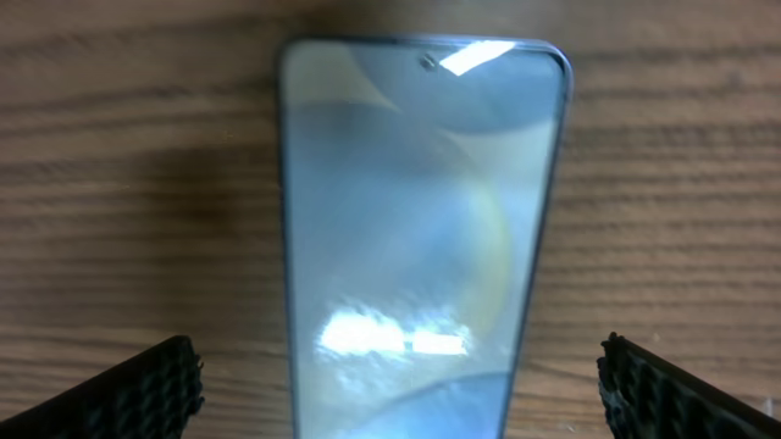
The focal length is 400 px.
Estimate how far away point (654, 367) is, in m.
0.085
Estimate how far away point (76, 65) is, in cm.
10.3
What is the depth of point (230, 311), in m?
0.130
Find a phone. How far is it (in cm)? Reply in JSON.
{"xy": [421, 117], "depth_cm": 11.0}
